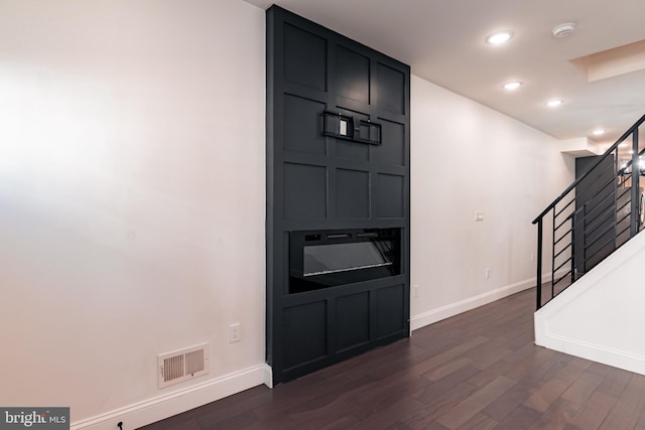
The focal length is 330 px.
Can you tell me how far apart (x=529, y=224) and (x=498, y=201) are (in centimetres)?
128

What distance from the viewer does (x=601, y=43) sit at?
2.88m

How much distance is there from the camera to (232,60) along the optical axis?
91.9 inches

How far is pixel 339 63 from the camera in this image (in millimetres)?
2791

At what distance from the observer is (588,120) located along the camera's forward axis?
5.26 m

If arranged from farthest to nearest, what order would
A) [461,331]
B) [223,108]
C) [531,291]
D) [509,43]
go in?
[531,291] > [461,331] > [509,43] > [223,108]

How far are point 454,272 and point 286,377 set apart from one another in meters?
2.57

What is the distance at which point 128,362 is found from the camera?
6.32ft

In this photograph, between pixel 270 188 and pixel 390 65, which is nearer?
pixel 270 188

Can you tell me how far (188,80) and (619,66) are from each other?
4302 mm

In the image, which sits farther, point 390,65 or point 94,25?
point 390,65

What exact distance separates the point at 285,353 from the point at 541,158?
5.85 meters

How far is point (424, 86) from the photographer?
3734 millimetres

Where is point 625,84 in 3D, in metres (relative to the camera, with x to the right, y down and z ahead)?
(3.44, -1.49, 3.75)

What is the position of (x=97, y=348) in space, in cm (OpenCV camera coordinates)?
(-125, 74, 183)

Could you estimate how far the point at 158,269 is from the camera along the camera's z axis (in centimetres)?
203

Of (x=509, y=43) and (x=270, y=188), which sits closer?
(x=270, y=188)

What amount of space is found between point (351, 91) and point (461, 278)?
2.77 metres

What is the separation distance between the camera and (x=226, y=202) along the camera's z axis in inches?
90.4

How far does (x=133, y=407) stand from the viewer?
6.35 feet

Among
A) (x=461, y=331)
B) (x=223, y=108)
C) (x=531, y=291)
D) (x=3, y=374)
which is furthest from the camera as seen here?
(x=531, y=291)

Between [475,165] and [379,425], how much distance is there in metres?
3.55

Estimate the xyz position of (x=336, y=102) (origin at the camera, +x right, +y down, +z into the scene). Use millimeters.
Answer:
(114, -943, 2758)
